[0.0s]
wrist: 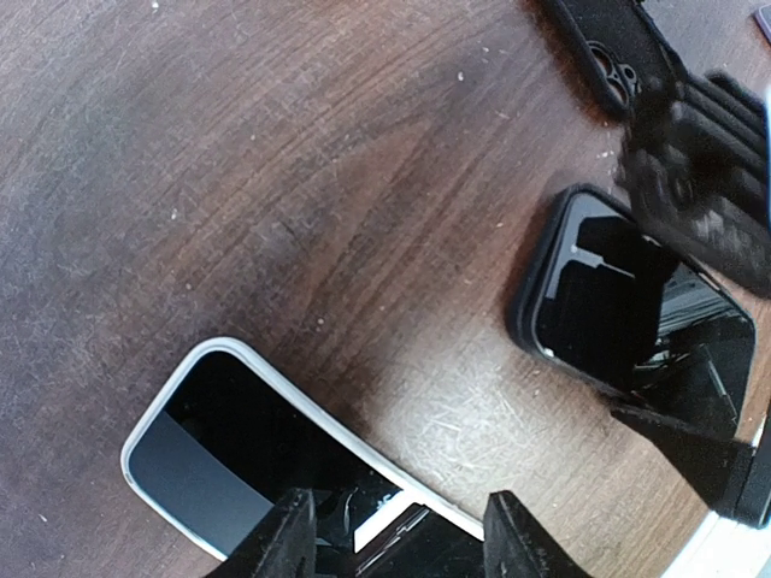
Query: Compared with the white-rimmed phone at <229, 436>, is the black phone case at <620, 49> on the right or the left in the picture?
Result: right
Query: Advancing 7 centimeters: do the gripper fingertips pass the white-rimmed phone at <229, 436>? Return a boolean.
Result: true
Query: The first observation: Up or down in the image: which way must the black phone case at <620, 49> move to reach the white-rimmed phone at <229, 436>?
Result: down
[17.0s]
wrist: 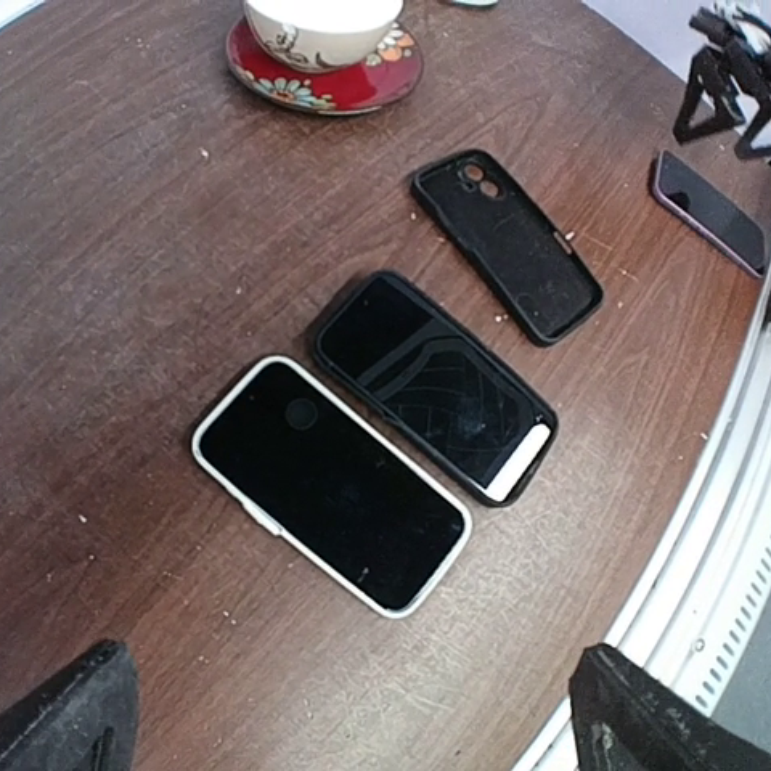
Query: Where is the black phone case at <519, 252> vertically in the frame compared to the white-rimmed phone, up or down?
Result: up
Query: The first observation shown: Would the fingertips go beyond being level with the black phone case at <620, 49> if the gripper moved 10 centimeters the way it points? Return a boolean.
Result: false
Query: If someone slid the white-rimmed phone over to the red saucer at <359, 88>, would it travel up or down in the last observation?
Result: up
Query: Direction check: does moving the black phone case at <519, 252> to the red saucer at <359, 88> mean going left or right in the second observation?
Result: left
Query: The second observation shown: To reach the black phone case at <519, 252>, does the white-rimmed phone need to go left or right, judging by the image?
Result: right
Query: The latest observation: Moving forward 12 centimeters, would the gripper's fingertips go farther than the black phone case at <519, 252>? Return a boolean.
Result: false
